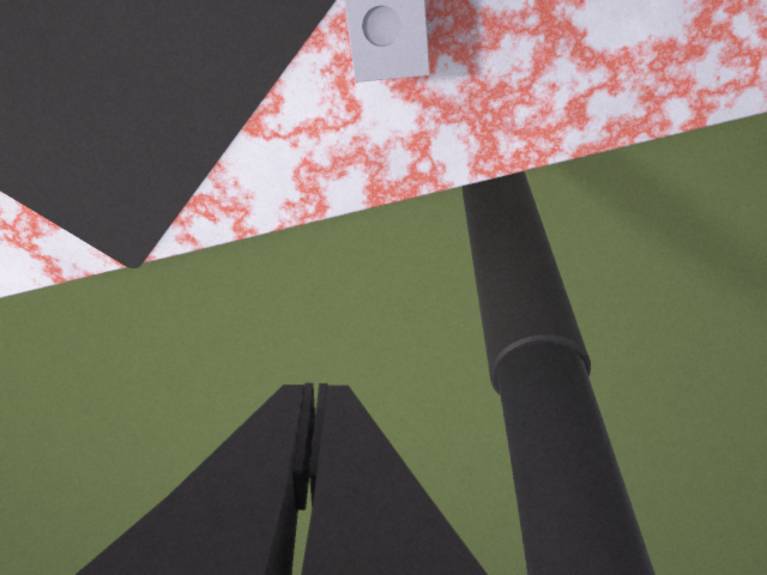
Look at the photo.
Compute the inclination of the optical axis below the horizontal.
~54 deg.
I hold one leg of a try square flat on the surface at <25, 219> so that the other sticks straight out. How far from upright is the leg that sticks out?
~0 deg.
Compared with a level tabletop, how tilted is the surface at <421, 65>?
~0 deg.
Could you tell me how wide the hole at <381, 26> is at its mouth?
~1 in.
